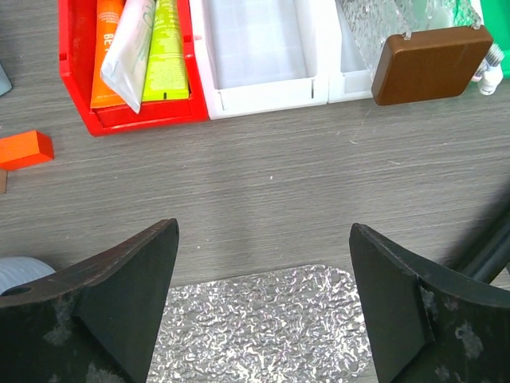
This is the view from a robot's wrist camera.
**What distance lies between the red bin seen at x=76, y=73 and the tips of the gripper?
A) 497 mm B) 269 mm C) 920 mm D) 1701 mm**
B

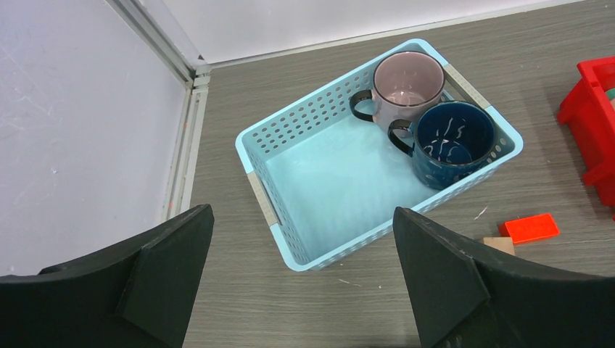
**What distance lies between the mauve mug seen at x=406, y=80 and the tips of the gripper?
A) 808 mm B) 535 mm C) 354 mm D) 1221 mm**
C

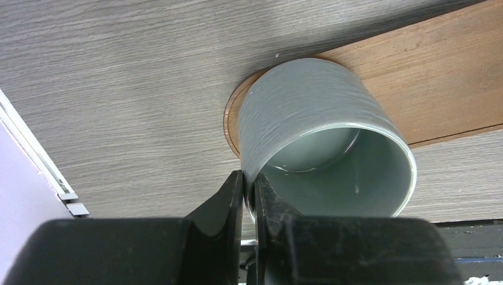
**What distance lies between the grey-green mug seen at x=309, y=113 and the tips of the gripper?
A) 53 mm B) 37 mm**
A

